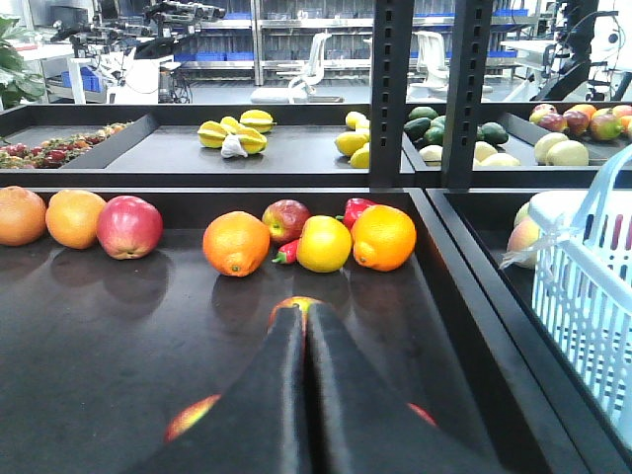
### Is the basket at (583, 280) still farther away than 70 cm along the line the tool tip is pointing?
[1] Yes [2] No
[2]

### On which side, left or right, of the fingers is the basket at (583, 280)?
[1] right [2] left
[1]

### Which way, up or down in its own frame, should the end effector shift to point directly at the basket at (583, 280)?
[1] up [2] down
[2]

